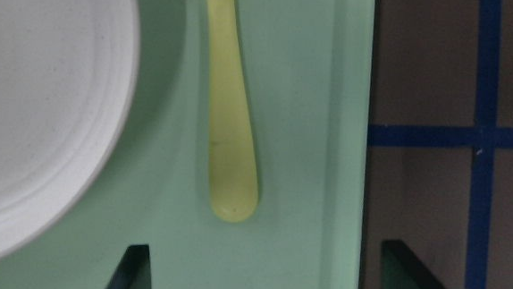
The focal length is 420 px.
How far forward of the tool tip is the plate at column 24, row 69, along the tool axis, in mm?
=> 40 mm
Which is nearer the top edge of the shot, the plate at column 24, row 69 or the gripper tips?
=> the plate at column 24, row 69
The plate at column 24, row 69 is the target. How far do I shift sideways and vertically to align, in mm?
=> 110 mm left and 71 mm up
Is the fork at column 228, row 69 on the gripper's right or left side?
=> left
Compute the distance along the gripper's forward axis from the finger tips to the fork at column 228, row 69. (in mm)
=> 38 mm
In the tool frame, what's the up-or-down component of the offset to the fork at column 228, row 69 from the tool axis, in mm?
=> 71 mm up
